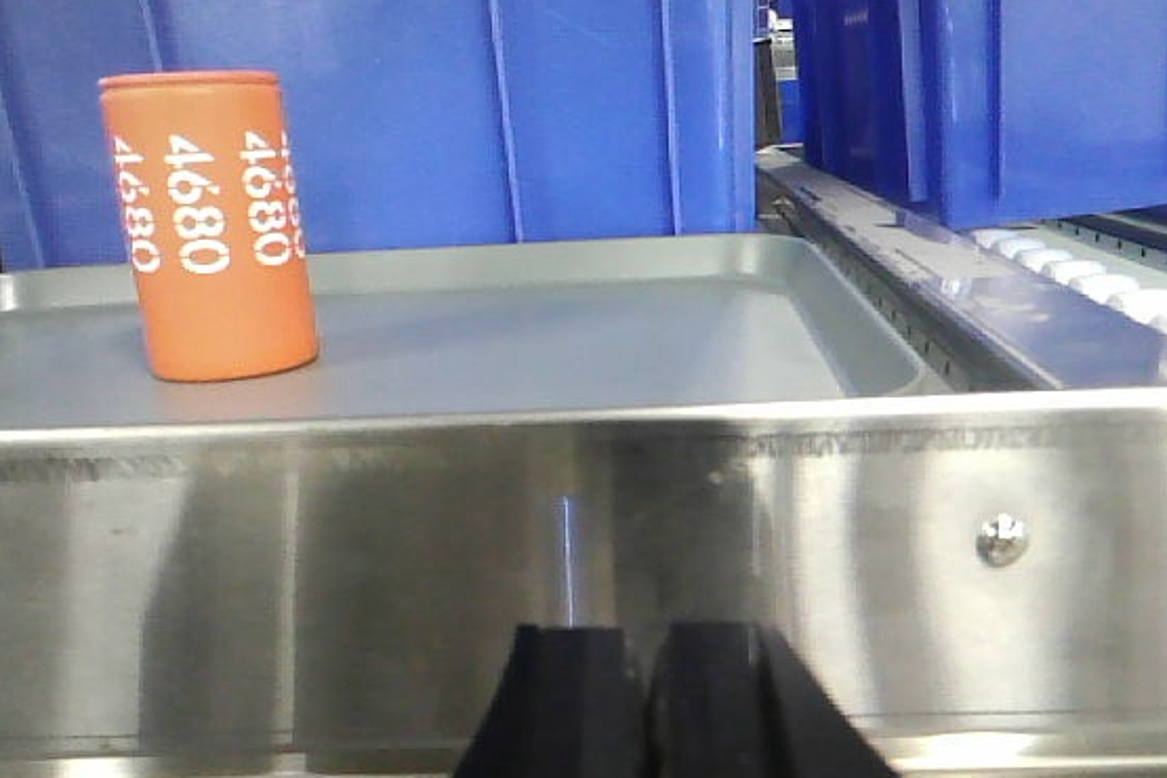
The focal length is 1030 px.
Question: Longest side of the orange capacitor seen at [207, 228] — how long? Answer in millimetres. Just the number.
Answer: 82

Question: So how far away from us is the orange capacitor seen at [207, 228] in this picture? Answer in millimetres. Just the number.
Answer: 278

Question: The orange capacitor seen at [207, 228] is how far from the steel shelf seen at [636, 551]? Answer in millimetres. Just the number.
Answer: 157

